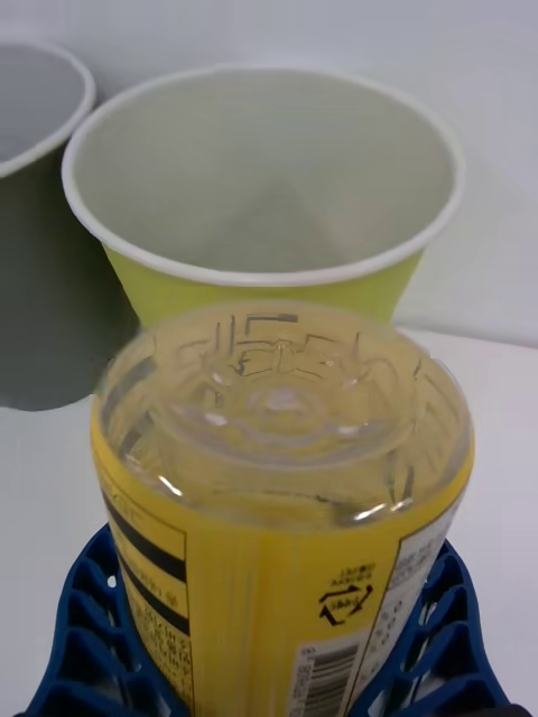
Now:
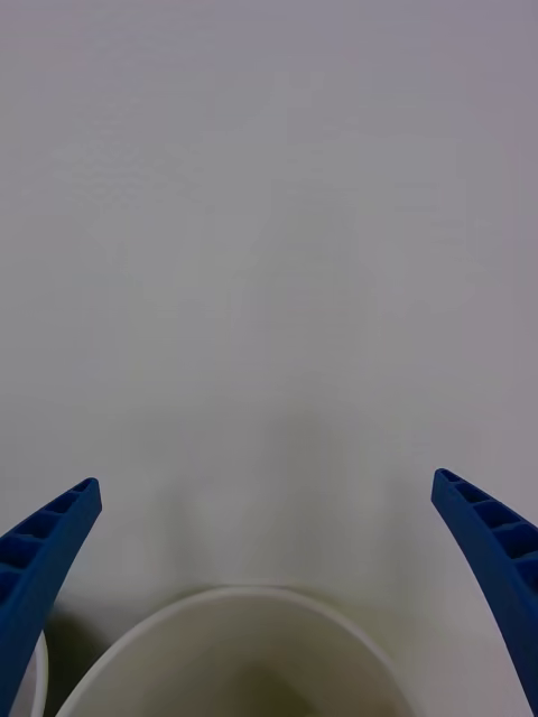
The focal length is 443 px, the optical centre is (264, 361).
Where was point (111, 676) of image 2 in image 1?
[154, 107]
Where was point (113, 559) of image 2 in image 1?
[157, 21]
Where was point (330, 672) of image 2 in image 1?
[353, 164]
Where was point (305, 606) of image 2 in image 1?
[345, 79]
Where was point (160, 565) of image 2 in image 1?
[205, 33]
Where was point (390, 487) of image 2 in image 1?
out of view
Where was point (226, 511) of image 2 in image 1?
out of view
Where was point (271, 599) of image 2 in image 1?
[312, 75]
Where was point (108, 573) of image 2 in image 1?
[150, 46]
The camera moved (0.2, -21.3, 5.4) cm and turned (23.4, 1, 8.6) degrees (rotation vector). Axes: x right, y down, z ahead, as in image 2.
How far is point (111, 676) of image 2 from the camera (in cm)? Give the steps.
Match in image 1: (154, 107)
Lens distortion: too large to triangulate
Depth by eye: about 25.8 cm
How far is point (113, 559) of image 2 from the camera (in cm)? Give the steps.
Match in image 1: (157, 21)
Lens distortion: too large to triangulate
Depth by eye: about 29.4 cm
